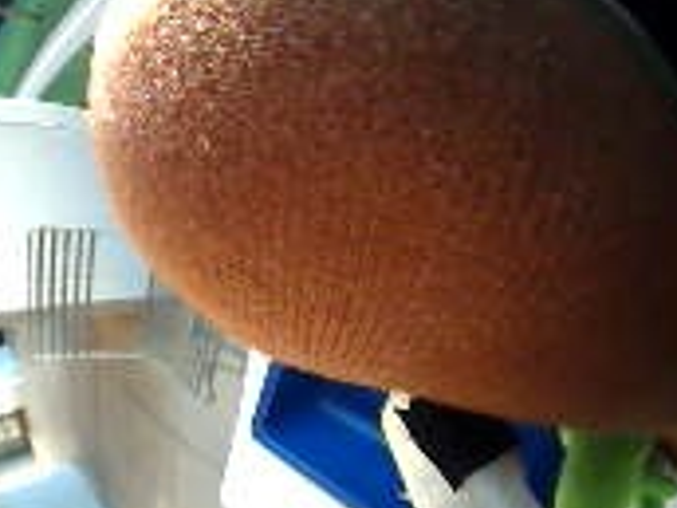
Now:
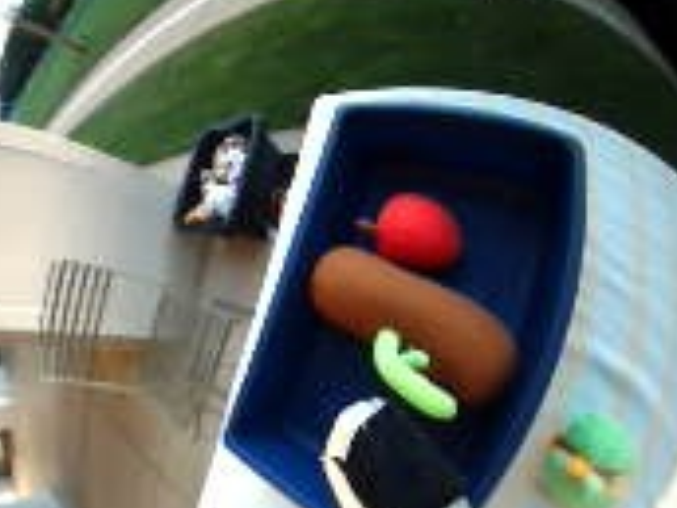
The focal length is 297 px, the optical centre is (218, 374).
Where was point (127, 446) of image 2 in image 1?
[140, 411]
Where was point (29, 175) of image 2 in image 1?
out of view
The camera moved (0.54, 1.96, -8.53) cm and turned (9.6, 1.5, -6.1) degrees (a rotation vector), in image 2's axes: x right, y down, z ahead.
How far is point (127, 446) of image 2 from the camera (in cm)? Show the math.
In image 1: (140, 411)
Lens distortion: small
Without the rotation = (140, 411) rotated by (-9.6, -1.5, 6.1) degrees = (122, 454)
Parallax in y = 454 - 446 = 8 px, too small to triangulate
Depth by eye ~ 220.1 cm
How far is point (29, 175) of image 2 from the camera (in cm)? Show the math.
In image 1: out of view, so can't triangulate
Depth by eye ~ 86.1 cm
